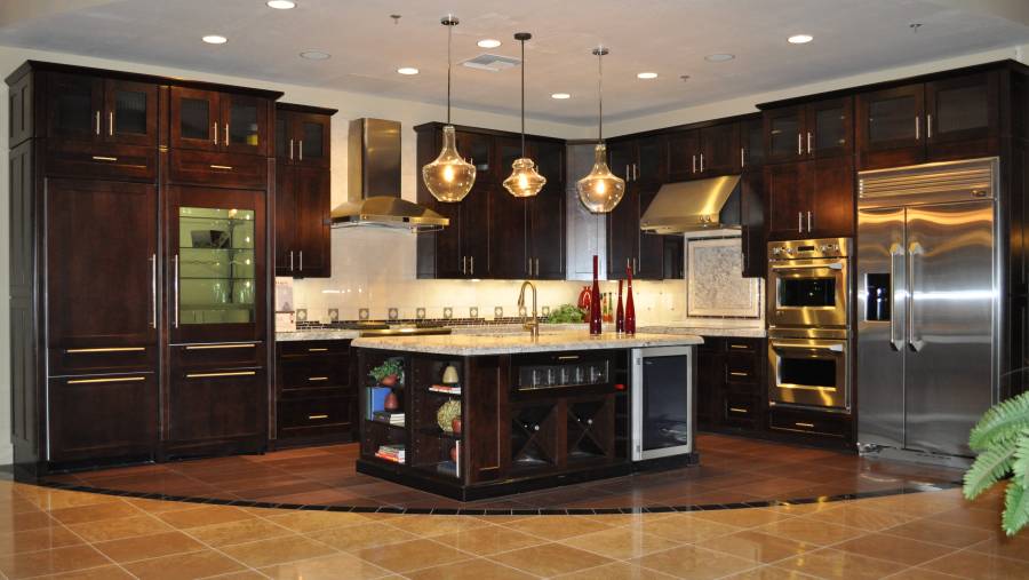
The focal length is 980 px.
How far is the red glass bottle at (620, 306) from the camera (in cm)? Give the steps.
Edge pixels: (621, 279), (619, 333)
Actual size ≈ 38.8 cm
Size in pixels = sqrt((621 - 619)^2 + (333 - 279)^2) = 54 px
Distance = focal length * actual size / size in pixels = 980 * 38.8 / 54 = 704.1 cm
